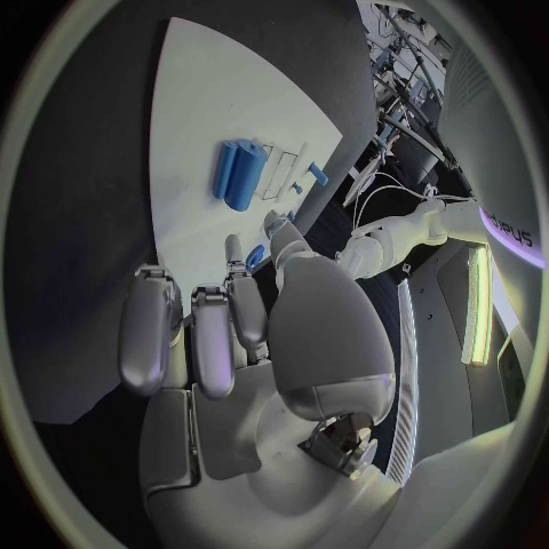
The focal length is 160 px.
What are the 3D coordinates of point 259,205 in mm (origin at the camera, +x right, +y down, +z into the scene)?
(-20, -95, 257)

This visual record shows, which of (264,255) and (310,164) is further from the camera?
(264,255)

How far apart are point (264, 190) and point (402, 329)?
8.330 feet

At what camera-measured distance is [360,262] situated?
13.19 inches

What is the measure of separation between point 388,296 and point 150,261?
2646mm

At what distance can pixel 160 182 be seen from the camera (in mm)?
100

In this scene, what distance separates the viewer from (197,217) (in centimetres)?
16.5

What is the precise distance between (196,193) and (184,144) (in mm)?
49

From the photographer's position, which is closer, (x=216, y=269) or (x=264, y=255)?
(x=216, y=269)

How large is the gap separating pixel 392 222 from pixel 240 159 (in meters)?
0.41

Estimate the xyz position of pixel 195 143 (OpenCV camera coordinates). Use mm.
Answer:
(-63, -87, 102)

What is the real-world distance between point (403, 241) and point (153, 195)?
50.1 cm

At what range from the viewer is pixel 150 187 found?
9.6cm

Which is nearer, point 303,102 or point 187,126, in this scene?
point 187,126

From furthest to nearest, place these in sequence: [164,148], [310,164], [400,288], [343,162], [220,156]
[400,288]
[343,162]
[310,164]
[220,156]
[164,148]

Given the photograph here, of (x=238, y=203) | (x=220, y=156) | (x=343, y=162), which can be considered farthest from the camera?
(x=343, y=162)

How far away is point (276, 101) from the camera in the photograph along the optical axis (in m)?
0.12

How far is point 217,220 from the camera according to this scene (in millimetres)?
201

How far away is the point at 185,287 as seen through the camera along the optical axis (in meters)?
0.24

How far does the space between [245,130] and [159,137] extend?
0.275ft

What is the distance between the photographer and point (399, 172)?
1422mm

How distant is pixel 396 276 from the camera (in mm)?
2266

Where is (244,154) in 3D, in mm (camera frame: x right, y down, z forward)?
(-25, -89, 126)
